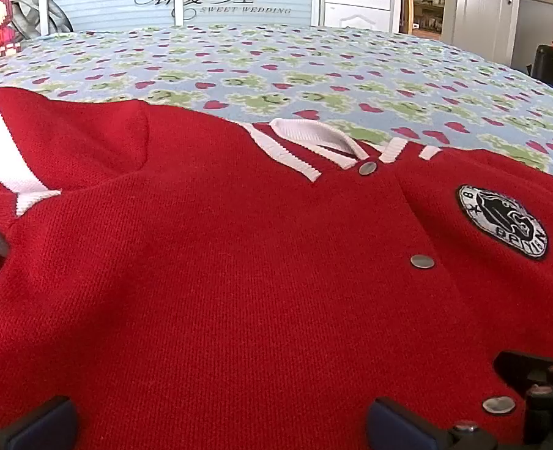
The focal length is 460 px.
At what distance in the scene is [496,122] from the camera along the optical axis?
54.8 centimetres

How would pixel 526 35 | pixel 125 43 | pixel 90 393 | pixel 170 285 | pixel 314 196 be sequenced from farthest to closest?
pixel 526 35, pixel 125 43, pixel 314 196, pixel 170 285, pixel 90 393

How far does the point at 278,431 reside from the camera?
131 mm

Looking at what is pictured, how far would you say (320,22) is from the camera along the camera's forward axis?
2170 mm

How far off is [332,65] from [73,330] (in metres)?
0.716

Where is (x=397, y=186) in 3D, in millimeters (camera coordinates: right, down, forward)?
(70, -23, 258)

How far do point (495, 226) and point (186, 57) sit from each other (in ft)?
2.200

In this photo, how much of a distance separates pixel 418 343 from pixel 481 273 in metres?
0.066

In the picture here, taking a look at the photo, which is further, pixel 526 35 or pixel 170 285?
pixel 526 35

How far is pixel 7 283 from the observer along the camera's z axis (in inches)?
6.08

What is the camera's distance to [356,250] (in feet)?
0.719

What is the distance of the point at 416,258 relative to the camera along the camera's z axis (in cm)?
21.3

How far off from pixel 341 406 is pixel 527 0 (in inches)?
112.17

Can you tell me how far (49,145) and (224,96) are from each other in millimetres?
333

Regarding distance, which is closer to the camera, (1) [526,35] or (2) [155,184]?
(2) [155,184]

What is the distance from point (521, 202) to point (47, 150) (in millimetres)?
281

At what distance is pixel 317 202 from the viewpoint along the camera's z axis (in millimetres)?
259

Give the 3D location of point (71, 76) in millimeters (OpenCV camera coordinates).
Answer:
(-318, -249, 654)

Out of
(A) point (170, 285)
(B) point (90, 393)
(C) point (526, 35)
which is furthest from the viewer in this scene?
(C) point (526, 35)

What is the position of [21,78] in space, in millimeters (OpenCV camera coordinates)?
(-433, -274, 680)

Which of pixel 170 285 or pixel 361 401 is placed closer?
pixel 361 401

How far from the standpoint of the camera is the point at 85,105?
0.274m

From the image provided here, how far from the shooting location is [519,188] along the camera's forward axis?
0.275 m
